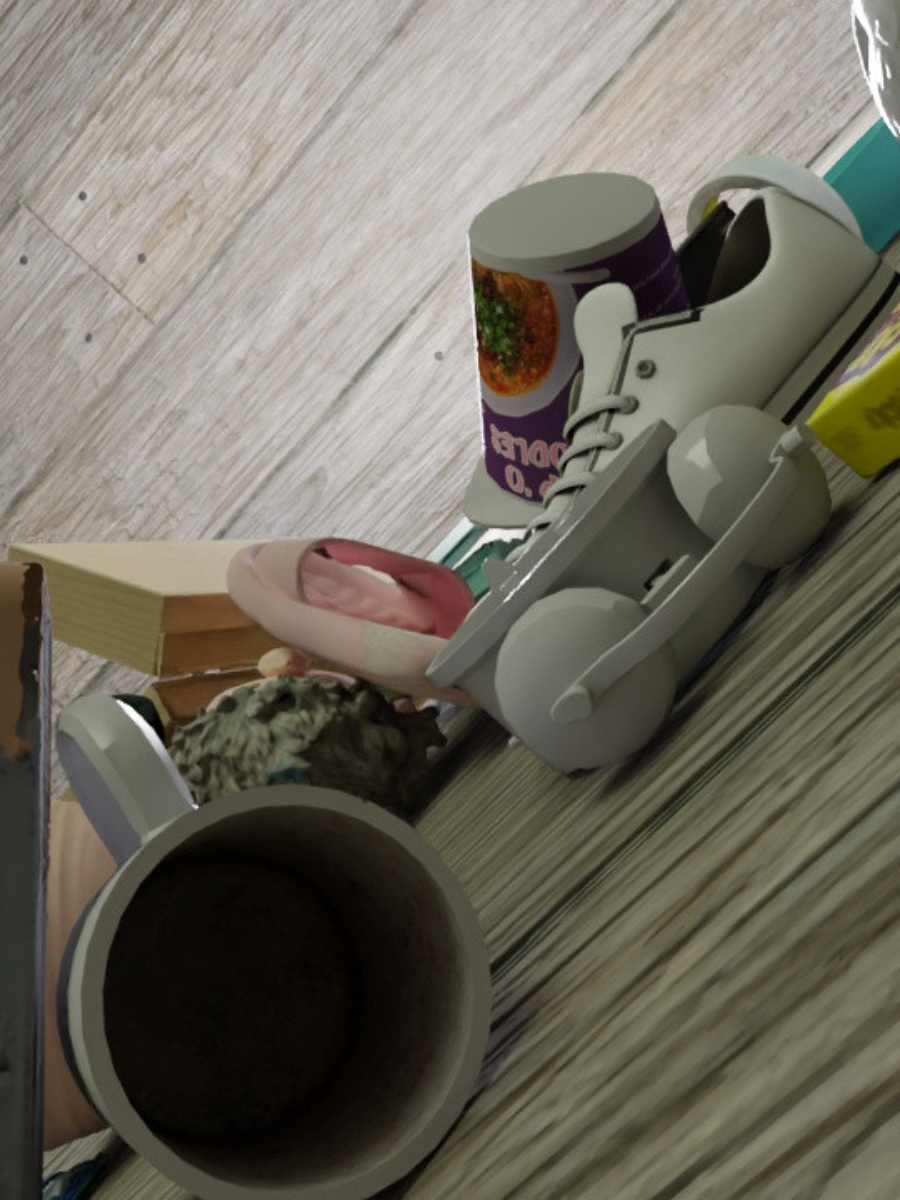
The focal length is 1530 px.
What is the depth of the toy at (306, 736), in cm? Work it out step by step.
Opposite edges: (175, 731), (441, 749)
Physical size ≈ 12.4 cm
Size in pixels = √((441 − 175)² + (749 − 731)²) = 267 px
Distance = focal length × physical size / size in pixels = 1530 × 12.4 / 267 = 71.1 cm
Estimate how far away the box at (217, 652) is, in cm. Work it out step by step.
Opposite edges: (12, 549), (414, 804)
Physical size ≈ 27.9 cm
Size in pixels = √((414 − 12)² + (804 − 549)²) = 476 px
Distance = focal length × physical size / size in pixels = 1530 × 27.9 / 476 = 89.7 cm
